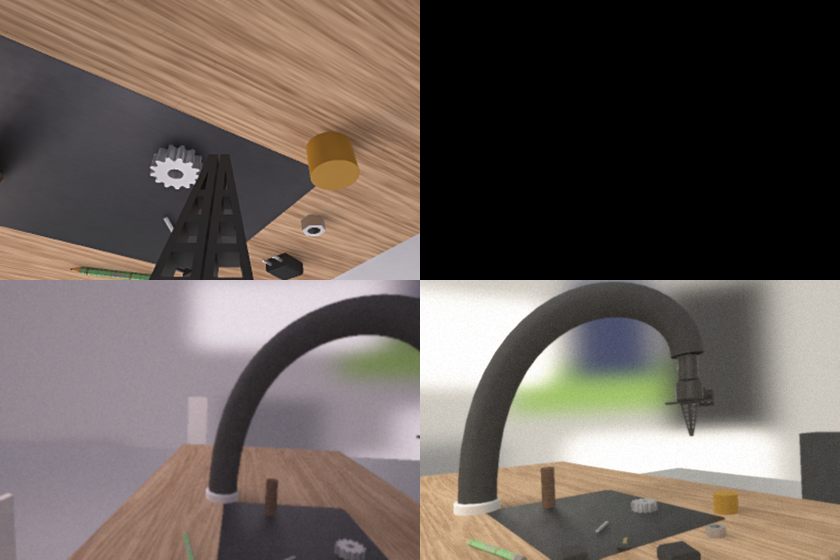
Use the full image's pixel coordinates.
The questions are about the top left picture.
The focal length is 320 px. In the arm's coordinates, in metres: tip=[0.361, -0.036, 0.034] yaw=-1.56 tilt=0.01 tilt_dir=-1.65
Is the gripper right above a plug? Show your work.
Plug: at (283, 266)
Where the gripper would land: (235, 13)
Error right in the image ≈ 0.053 m
Error up in the image ≈ -0.369 m
Image right, in the arm's axes = (cos(yaw), sin(yaw)) = (cos(-1.56), sin(-1.56)) = (0.011, -1.000)
Image up, in the arm's axes = (-sin(yaw), cos(yaw)) = (1.000, 0.011)
Move = error right × image right + error up × image up = 0.053 × (0.011, -1.000) + (-0.369) × (1.000, 0.011) = (-0.368, -0.057) m
Target = tip + move = (0.361, -0.036) + (-0.368, -0.057) = (-0.007, -0.093) m
Distance to move = √((-0.368)² + (-0.057)²) = 0.372 m
Lined up (within 0.02 m)? 0.372 ≥ 0.02, so no
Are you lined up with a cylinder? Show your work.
Cylinder: at (332, 161)
Where the gripper would land: (235, 13)
Error right in the image ≈ 0.081 m
Error up in the image ≈ -0.123 m
Image right, in the arm's axes = (cos(yaw), sin(yaw)) = (cos(-1.56), sin(-1.56)) = (0.011, -1.000)
Image up, in the arm's axes = (-sin(yaw), cos(yaw)) = (1.000, 0.011)
Move = error right × image right + error up × image up = 0.081 × (0.011, -1.000) + (-0.123) × (1.000, 0.011) = (-0.122, -0.082) m
Target = tip + move = (0.361, -0.036) + (-0.122, -0.082) = (0.239, -0.118) m
Distance to move = √((-0.122)² + (-0.082)²) = 0.147 m
Lined up (within 0.02 m)? 0.147 ≥ 0.02, so no
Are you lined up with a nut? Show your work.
Nut: at (313, 222)
Where the gripper would land: (235, 13)
Error right in the image ≈ 0.084 m
Error up in the image ≈ -0.268 m
Image right, in the arm's axes = (cos(yaw), sin(yaw)) = (cos(-1.56), sin(-1.56)) = (0.011, -1.000)
Image up, in the arm's axes = (-sin(yaw), cos(yaw)) = (1.000, 0.011)
Move = error right × image right + error up × image up = 0.084 × (0.011, -1.000) + (-0.268) × (1.000, 0.011) = (-0.267, -0.087) m
Target = tip + move = (0.361, -0.036) + (-0.267, -0.087) = (0.094, -0.123) m
Distance to move = √((-0.267)² + (-0.087)²) = 0.281 m
Lined up (within 0.02 m)? 0.281 ≥ 0.02, so no
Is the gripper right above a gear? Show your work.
Gear: at (176, 161)
Where the gripper would land: (235, 13)
Error right in the image ≈ -0.062 m
Error up in the image ≈ -0.143 m
Image right, in the arm's axes = (cos(yaw), sin(yaw)) = (cos(-1.56), sin(-1.56)) = (0.011, -1.000)
Image up, in the arm's axes = (-sin(yaw), cos(yaw)) = (1.000, 0.011)
Move = error right × image right + error up × image up = -0.062 × (0.011, -1.000) + (-0.143) × (1.000, 0.011) = (-0.144, 0.060) m
Target = tip + move = (0.361, -0.036) + (-0.144, 0.060) = (0.217, 0.024) m
Distance to move = √((-0.144)² + 0.060²) = 0.156 m
Lined up (within 0.02 m)? 0.156 ≥ 0.02, so no
